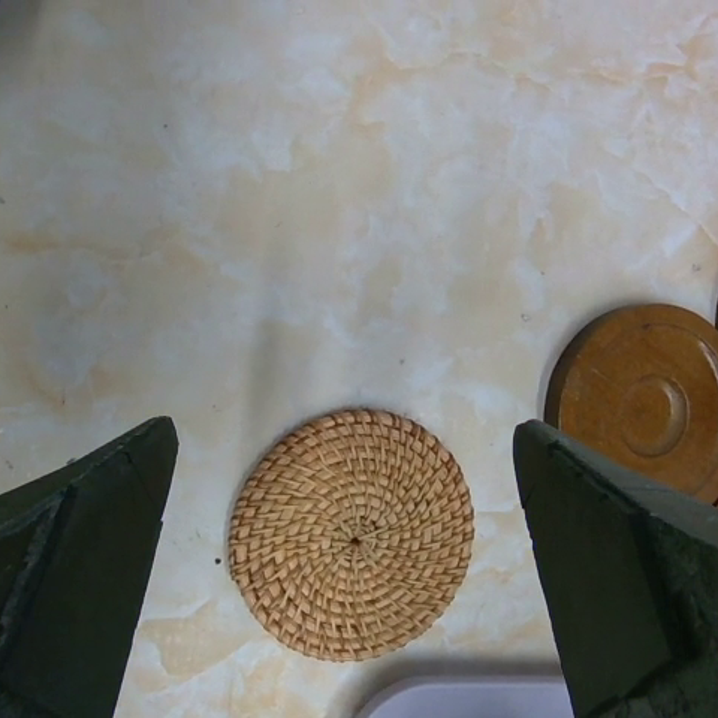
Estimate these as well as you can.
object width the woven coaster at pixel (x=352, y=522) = 11 cm
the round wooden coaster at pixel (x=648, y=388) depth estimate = 28 cm
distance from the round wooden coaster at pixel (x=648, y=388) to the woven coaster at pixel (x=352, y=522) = 16 cm
